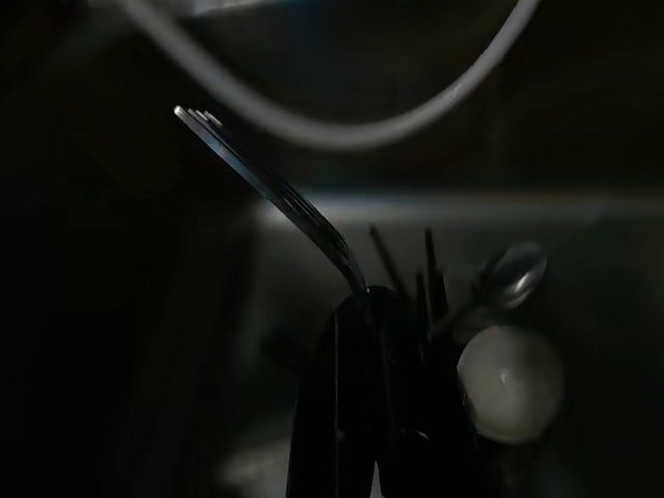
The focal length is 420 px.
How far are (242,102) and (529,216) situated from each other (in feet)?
0.765

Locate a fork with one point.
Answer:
(276,192)

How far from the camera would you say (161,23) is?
0.256m

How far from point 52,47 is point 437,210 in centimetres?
28.2

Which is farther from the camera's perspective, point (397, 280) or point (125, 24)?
point (397, 280)

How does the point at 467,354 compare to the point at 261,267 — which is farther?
the point at 261,267

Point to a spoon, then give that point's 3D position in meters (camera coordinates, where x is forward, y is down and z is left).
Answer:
[514, 272], at (0.315, 0.023, -0.137)

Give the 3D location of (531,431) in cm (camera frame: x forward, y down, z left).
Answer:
(26.0, 11.9, -12.5)

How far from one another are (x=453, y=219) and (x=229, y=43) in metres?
0.209

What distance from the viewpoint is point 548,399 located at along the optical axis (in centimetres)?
26.6

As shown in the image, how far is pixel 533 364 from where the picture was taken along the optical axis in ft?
0.885

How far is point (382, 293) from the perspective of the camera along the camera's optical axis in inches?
3.65

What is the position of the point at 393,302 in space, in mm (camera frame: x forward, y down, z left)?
(90, 13, -13)

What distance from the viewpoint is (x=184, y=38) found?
0.857ft

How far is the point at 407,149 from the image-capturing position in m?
0.310

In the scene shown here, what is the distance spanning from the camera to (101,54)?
0.830 feet

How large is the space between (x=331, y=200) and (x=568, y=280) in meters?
0.191

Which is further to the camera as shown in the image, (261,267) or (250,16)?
(261,267)

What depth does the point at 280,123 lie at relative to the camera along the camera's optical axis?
0.938ft
